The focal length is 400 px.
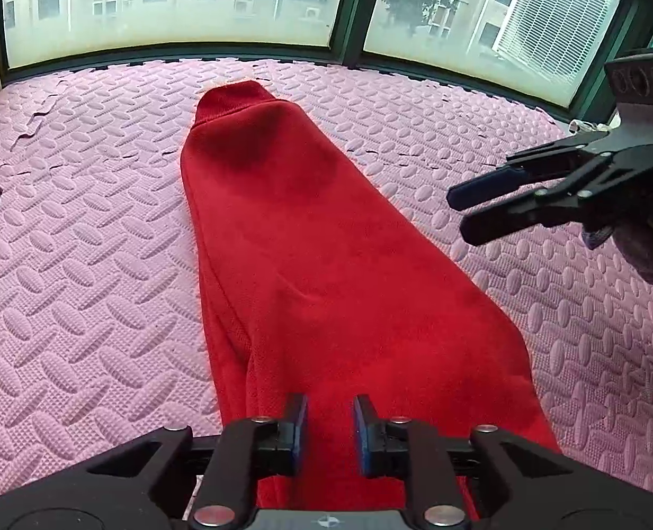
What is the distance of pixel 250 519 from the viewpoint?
56 mm

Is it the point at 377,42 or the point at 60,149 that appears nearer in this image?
the point at 60,149

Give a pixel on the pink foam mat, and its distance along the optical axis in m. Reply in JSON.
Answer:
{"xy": [63, 280], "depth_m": 0.218}

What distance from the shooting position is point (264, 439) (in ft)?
0.322

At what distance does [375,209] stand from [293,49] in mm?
473

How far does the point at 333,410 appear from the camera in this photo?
15.9cm

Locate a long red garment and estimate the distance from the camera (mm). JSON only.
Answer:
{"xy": [328, 253], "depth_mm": 228}

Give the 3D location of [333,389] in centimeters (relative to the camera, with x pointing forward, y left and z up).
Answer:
(16.8, -0.3, -5.5)

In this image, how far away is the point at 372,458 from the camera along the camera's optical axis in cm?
9.6

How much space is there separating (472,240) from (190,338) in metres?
0.165

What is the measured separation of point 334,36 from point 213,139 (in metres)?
0.445

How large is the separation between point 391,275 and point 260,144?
138mm

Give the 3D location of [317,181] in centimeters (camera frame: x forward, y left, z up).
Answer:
(26.5, 0.6, 5.7)

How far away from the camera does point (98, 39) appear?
48.2 cm

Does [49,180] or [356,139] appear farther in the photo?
[356,139]

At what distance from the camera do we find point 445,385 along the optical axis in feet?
0.544

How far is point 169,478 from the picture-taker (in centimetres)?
7.0

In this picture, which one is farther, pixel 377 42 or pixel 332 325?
pixel 377 42

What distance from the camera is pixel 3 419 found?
147mm
